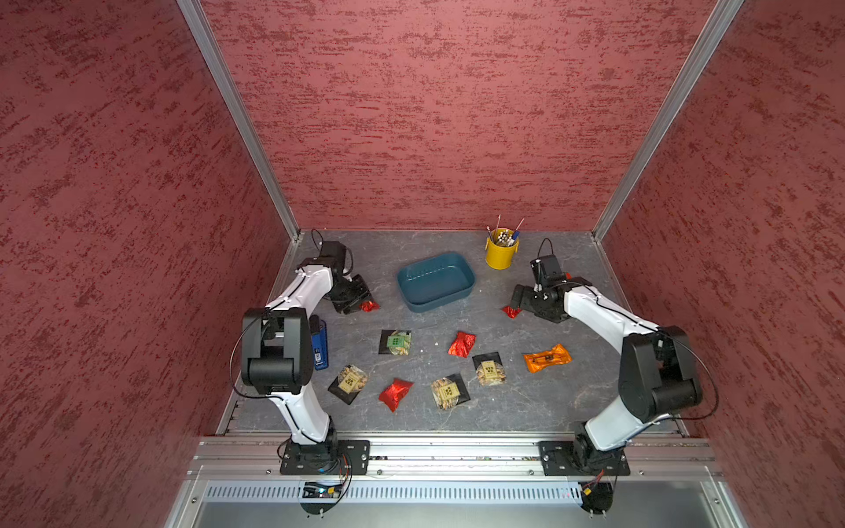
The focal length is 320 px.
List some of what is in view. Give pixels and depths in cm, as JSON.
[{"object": "orange foil tea bag", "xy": [558, 355], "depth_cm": 90.3}, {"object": "clear tea bag", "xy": [490, 371], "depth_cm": 88.9}, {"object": "aluminium front rail", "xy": [678, 457], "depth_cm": 77.6}, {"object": "yellow metal pencil bucket", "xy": [500, 245], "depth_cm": 103.3}, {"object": "clear tea bag", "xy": [446, 393], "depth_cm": 85.0}]
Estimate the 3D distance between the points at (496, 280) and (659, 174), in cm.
58.4
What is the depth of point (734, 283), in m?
0.71
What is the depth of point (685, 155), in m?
0.85
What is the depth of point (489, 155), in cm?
101.0
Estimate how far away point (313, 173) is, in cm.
107.1
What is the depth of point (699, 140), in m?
0.81
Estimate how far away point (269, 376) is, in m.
0.49
